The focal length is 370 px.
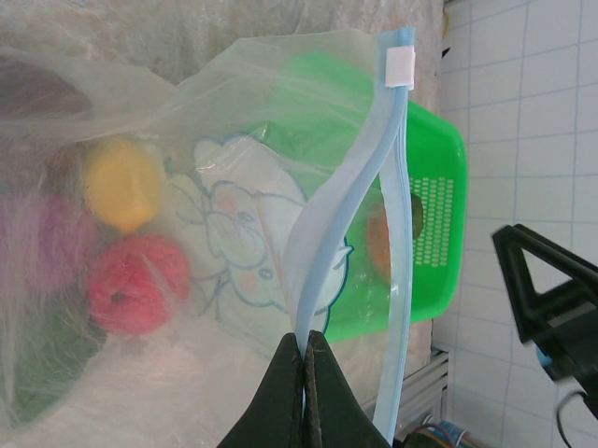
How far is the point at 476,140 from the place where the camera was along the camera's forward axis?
70.9 cm

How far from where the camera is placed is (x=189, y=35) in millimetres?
337

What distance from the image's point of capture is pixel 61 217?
0.271 meters

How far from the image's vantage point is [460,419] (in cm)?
75.8

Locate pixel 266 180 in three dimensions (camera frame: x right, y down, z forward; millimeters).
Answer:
(-30, -43, 349)

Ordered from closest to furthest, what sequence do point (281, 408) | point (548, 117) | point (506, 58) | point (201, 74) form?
1. point (281, 408)
2. point (201, 74)
3. point (548, 117)
4. point (506, 58)

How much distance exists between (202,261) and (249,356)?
11.6 cm

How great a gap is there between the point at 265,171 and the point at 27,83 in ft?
0.634

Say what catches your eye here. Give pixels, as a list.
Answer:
- zipper [322, 229]

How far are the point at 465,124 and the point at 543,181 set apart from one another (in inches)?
7.10

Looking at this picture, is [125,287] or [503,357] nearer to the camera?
[125,287]

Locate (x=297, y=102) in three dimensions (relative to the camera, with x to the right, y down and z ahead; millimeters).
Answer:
(0, -129, 381)

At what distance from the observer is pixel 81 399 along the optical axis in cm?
29.4

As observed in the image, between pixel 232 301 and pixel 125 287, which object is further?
pixel 232 301

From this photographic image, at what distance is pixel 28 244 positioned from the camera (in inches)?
10.26

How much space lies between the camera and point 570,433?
0.621 metres

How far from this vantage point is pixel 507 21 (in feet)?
2.167

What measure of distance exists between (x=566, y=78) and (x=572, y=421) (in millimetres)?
579
